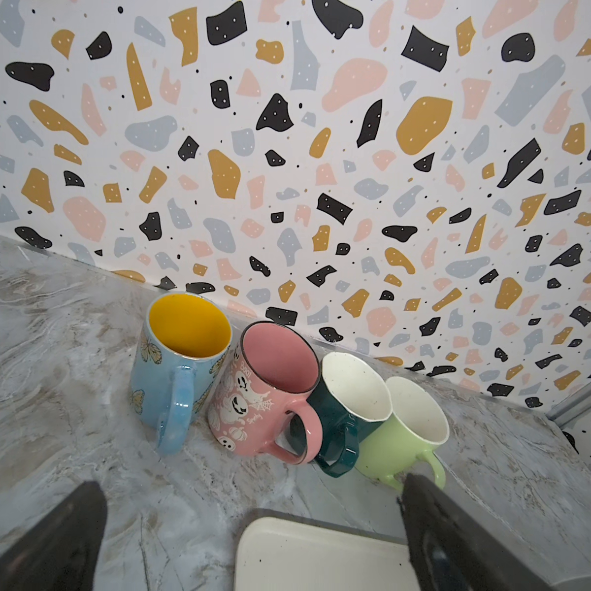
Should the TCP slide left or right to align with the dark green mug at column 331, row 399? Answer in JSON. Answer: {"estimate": "right"}
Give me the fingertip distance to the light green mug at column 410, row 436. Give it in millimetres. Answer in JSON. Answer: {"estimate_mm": 311}
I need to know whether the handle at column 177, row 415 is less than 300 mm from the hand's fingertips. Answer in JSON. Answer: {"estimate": true}
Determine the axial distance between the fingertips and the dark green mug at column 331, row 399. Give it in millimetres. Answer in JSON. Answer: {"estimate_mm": 194}
